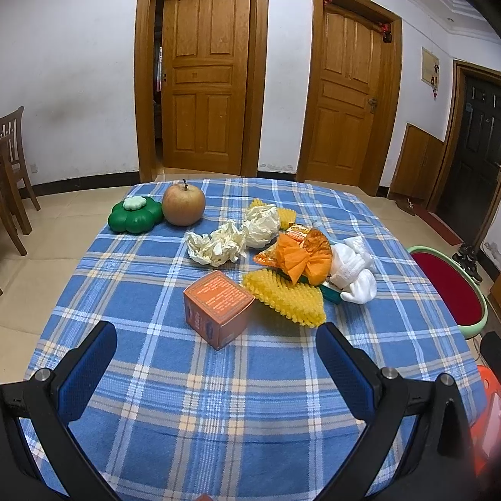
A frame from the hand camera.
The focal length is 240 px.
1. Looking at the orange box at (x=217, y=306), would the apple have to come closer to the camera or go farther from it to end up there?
Closer
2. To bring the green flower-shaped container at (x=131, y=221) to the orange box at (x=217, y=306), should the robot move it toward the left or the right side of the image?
Right
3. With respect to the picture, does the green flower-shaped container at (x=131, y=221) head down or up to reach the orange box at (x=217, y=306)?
Down
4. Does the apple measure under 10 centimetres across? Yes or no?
Yes
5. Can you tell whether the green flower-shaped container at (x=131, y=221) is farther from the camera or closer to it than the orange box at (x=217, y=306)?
Farther
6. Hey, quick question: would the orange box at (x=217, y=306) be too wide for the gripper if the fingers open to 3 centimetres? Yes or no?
Yes
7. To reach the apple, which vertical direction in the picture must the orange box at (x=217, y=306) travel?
Up
